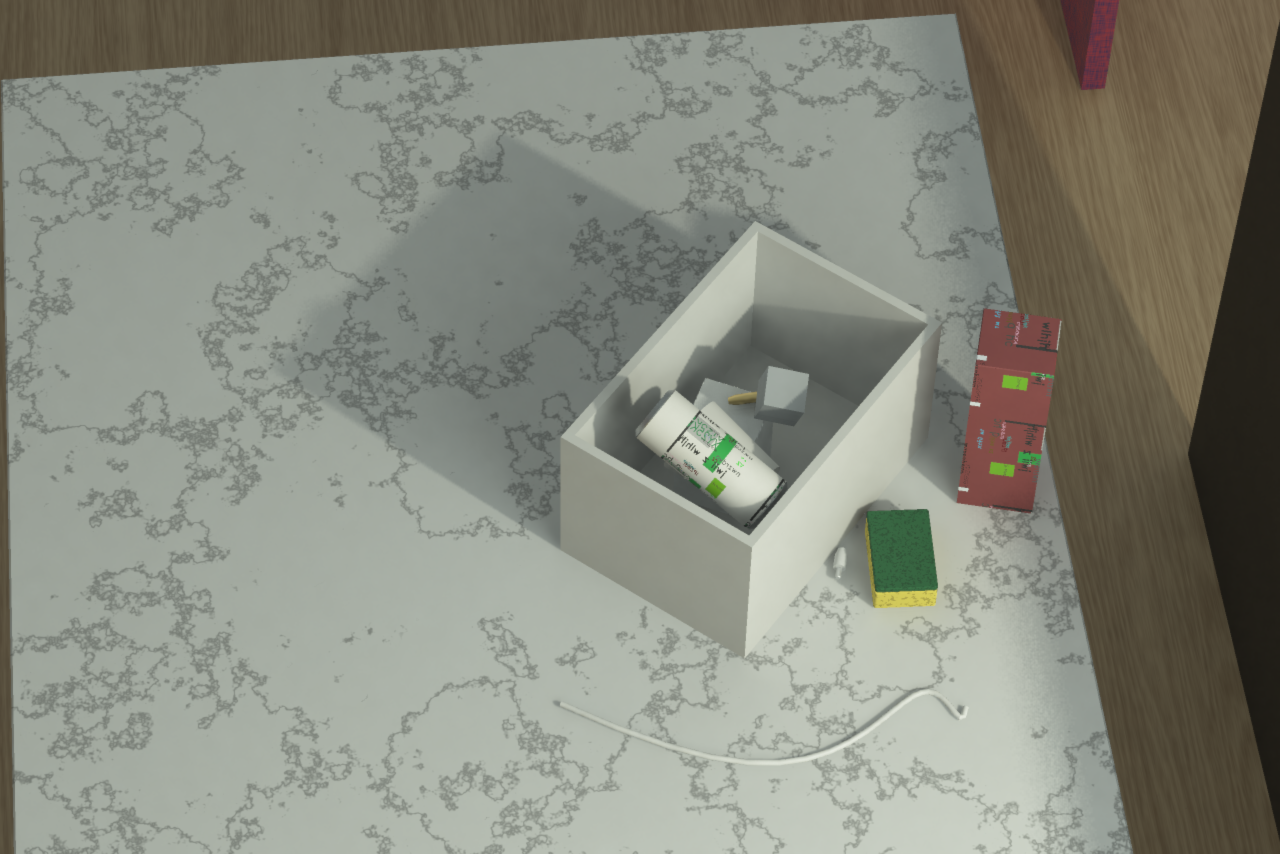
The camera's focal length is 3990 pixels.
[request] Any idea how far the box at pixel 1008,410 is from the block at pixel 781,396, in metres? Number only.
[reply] 0.20
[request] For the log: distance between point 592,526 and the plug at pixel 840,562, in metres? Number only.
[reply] 0.23
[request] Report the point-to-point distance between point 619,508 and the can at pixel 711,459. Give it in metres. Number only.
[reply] 0.10
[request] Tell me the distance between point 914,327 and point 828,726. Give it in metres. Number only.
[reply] 0.37
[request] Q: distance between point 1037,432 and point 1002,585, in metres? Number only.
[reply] 0.15
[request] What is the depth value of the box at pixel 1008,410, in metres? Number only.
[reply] 3.50
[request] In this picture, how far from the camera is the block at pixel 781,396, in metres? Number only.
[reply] 3.52
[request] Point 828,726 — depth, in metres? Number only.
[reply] 3.48
